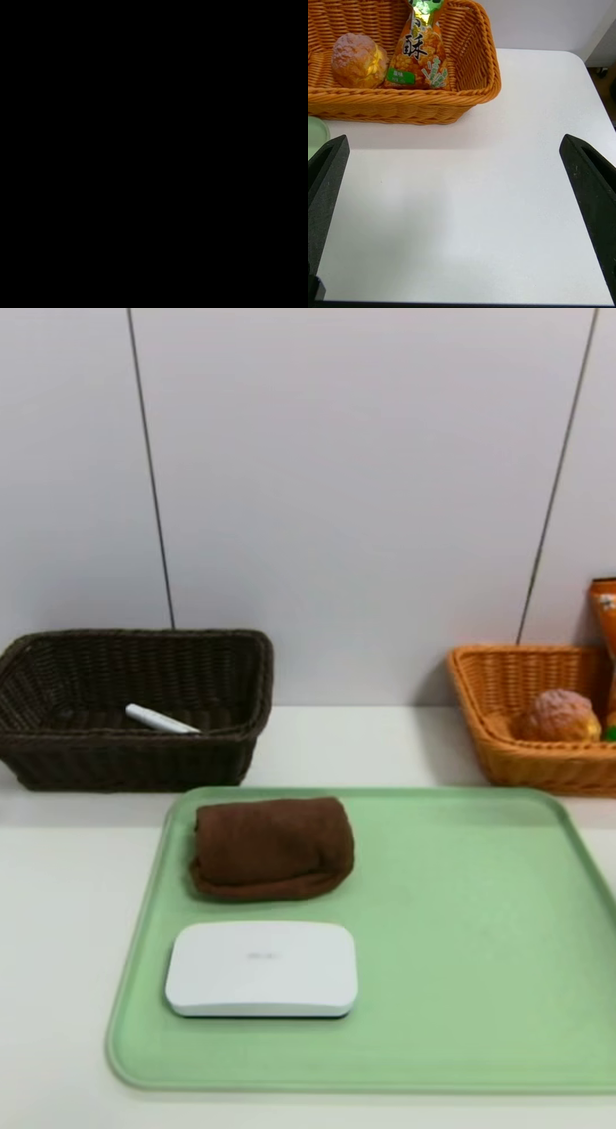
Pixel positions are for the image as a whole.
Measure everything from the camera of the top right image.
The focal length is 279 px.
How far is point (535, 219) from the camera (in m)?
0.33
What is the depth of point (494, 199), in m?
0.33
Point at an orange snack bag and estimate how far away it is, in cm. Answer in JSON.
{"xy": [421, 56], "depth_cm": 34.2}
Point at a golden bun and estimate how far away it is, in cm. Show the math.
Pixel: (359, 60)
Edge pixels: (331, 59), (388, 63)
Apparent size = √((388 − 331)² + (63 − 59)²) = 57 px
Real size ≈ 7.3 cm
Distance = focal length × real size / apparent size = 279 × 7.3 / 57 = 35.7 cm
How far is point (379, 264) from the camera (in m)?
0.29
